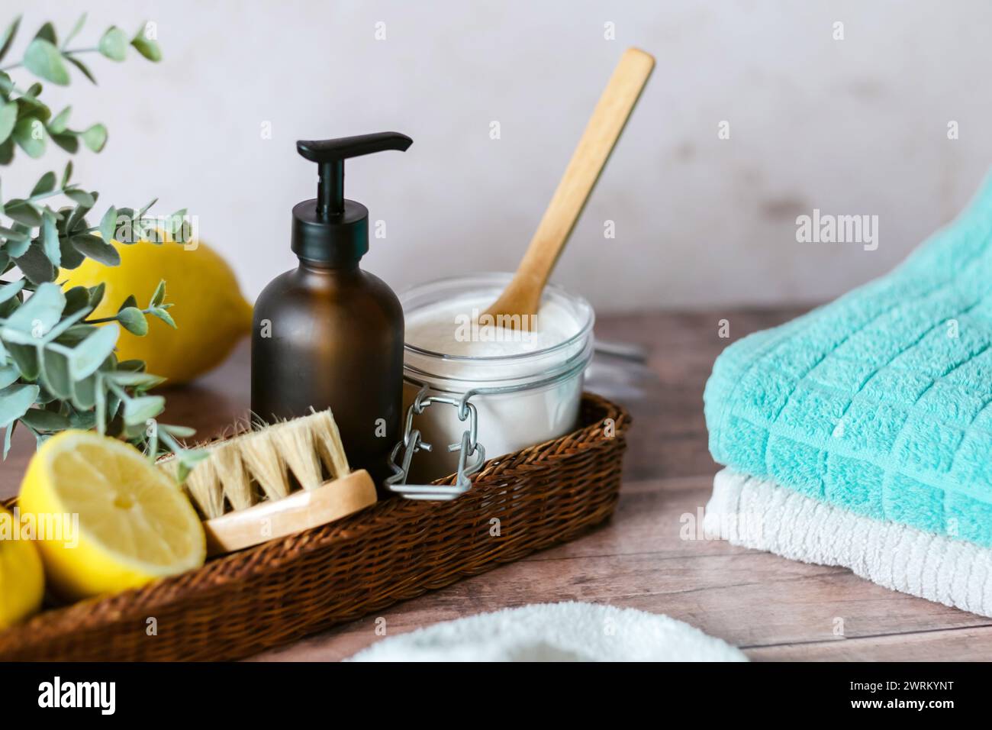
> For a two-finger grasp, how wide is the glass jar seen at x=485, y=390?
approx. 8.4 cm
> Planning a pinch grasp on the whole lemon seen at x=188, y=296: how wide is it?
approx. 6.2 cm
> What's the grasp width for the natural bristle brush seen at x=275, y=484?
approx. 4.1 cm
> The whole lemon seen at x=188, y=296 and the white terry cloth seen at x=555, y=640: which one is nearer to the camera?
the white terry cloth
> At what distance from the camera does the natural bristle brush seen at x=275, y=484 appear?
approx. 59.3 cm
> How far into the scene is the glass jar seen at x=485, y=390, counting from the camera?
approx. 64.9 cm
